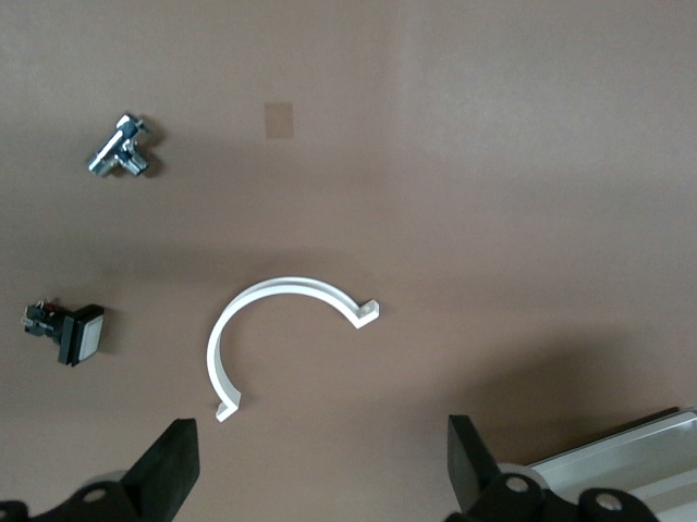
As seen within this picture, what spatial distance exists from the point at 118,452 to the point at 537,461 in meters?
0.479

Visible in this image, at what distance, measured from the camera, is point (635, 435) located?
1.588ft

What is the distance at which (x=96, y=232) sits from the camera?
375mm

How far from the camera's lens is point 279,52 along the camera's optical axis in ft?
1.118

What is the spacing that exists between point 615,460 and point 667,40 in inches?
17.23

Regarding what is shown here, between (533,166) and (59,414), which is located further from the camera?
(59,414)

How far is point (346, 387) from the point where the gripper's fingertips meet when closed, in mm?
292

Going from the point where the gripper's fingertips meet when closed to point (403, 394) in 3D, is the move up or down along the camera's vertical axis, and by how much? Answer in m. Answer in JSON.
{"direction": "down", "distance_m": 0.077}

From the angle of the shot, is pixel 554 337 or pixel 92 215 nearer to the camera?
pixel 92 215

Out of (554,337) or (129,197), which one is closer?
(129,197)

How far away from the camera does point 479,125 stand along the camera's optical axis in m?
0.372

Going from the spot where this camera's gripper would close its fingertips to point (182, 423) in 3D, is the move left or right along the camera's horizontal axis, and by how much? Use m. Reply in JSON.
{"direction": "left", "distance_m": 0.048}

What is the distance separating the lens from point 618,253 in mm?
423

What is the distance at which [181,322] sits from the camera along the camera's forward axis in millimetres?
409

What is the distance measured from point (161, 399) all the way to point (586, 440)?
0.486 m

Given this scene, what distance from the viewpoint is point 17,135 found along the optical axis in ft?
1.131

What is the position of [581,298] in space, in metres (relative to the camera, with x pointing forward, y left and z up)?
(0.436, -0.238, -0.034)

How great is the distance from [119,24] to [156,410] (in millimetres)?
359

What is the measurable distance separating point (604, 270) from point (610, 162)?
0.109 m

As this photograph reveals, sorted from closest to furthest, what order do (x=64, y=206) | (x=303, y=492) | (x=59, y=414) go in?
(x=64, y=206) → (x=59, y=414) → (x=303, y=492)

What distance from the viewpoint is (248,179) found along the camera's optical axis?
0.371m

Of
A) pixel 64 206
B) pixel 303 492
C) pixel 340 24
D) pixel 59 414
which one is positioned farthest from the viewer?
pixel 303 492

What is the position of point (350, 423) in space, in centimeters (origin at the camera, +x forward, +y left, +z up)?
(46.3, 0.2, -17.4)

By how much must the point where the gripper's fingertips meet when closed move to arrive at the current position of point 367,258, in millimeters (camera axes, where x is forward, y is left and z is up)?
(239, -25, 69)

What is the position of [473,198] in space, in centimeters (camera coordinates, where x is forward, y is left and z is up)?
(39.3, -11.3, 6.3)

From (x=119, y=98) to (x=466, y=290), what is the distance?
35.5 cm

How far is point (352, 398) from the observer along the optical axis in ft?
1.487
